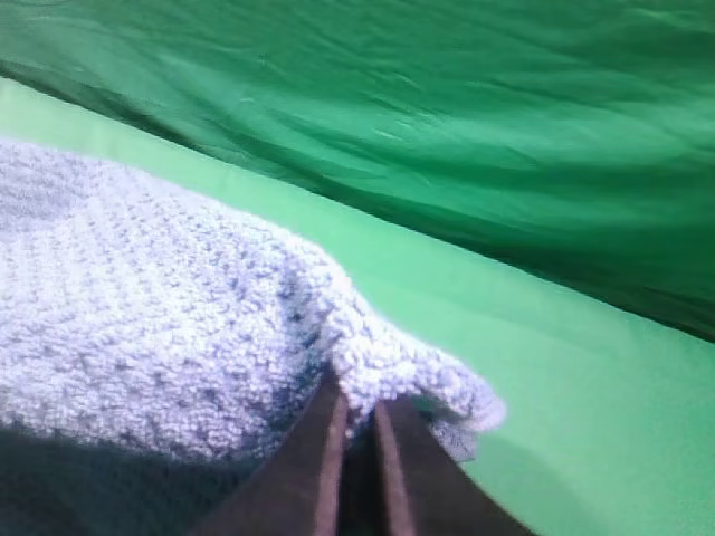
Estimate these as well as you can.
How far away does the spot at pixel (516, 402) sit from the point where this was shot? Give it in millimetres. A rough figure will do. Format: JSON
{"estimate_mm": 388}

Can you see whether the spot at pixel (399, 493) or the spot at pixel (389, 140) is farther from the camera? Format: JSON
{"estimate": "spot at pixel (389, 140)"}

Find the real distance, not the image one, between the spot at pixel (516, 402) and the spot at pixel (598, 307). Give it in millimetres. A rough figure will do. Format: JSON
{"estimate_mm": 104}

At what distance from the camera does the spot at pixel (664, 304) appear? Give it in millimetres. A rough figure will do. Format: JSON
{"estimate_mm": 435}

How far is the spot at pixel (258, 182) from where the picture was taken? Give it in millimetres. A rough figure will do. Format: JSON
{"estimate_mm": 470}

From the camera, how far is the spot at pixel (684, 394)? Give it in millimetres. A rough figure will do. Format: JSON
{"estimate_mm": 396}

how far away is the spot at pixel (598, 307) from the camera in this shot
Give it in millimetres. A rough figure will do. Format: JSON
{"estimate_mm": 426}

